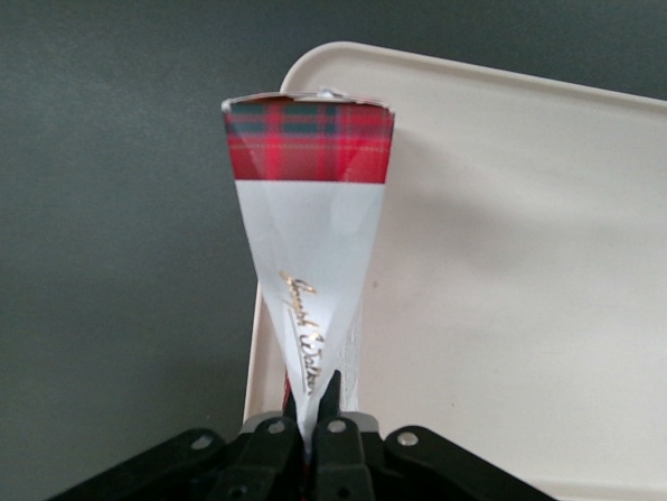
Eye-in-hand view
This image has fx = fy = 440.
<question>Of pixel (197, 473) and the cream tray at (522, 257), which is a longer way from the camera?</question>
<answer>cream tray at (522, 257)</answer>
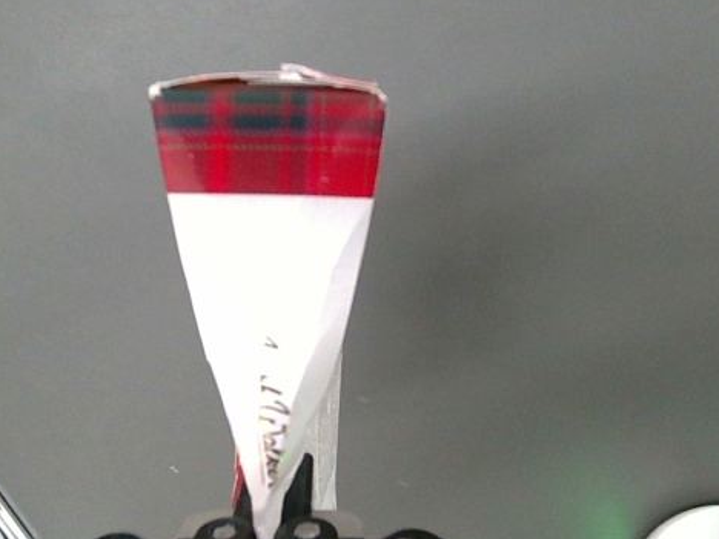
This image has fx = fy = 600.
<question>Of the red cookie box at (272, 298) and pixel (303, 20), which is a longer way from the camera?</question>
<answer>pixel (303, 20)</answer>
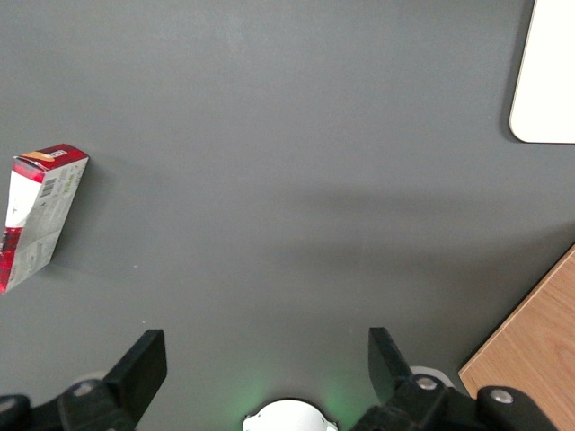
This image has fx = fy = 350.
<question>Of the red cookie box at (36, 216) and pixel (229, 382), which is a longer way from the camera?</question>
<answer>pixel (229, 382)</answer>
